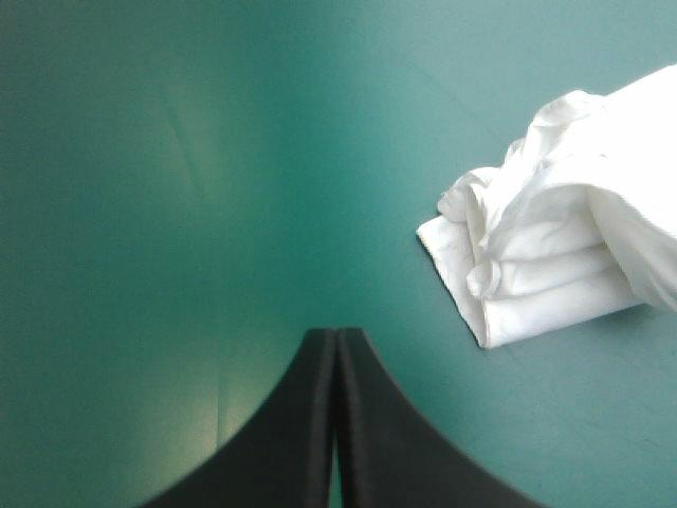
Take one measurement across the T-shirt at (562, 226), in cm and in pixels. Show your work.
Real span ≈ 13.6 cm
Opposite edges: (539, 110), (582, 321)
Span in pixels = √((582 - 539)² + (321 - 110)²) = 215 px
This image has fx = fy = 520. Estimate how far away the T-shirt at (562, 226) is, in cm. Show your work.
Distance from the camera = focal length × real span / span in pixels = 520 × 13.6 / 215 = 32.9 cm
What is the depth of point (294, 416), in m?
0.080
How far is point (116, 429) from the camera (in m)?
0.377
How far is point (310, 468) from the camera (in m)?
0.066
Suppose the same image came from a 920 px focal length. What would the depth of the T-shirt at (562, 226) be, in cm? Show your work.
Distance from the camera = focal length × real span / span in pixels = 920 × 13.6 / 215 = 58.2 cm
